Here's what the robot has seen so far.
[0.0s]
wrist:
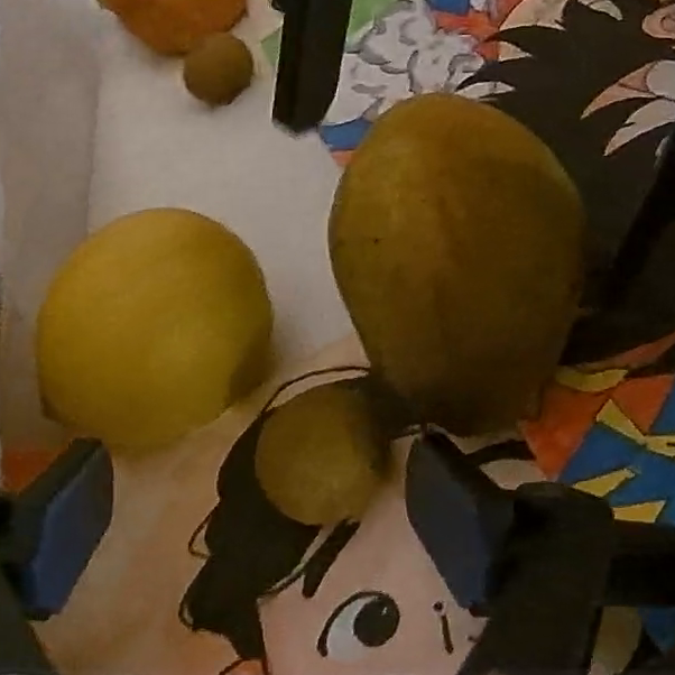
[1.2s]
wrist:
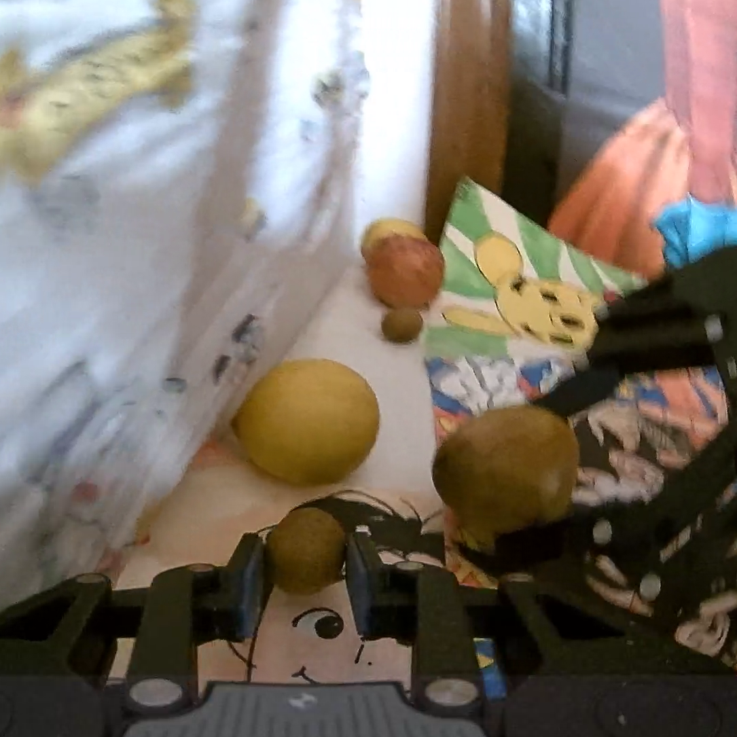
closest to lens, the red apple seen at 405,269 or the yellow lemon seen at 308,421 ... The yellow lemon.
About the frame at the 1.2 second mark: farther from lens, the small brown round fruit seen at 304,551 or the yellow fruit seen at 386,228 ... The yellow fruit.
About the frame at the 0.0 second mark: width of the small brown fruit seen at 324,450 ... 0.027 metres.
